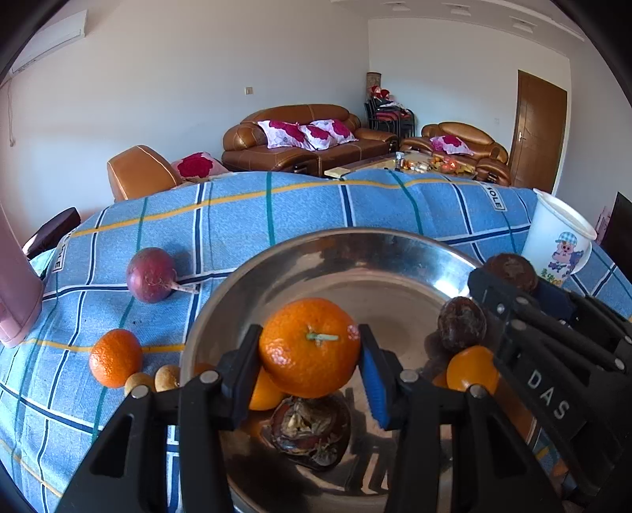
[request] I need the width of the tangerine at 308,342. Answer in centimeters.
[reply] ~4.3 cm.
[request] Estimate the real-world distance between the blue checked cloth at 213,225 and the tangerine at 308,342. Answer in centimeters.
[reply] ~18.7 cm.
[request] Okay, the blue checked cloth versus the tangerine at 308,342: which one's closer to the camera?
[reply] The tangerine.
